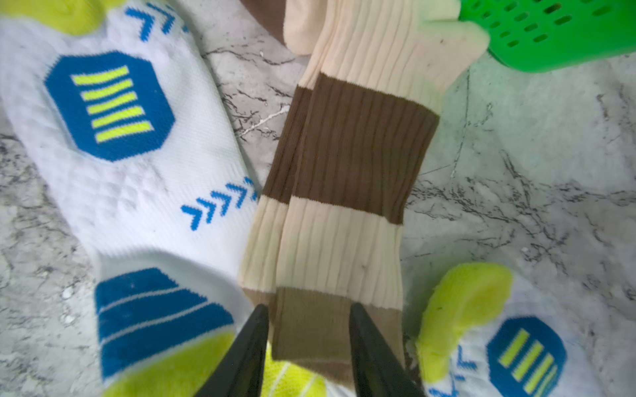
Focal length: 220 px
How far away is the green basket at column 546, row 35 from the hand's fingertips in mm? Just the number. 170
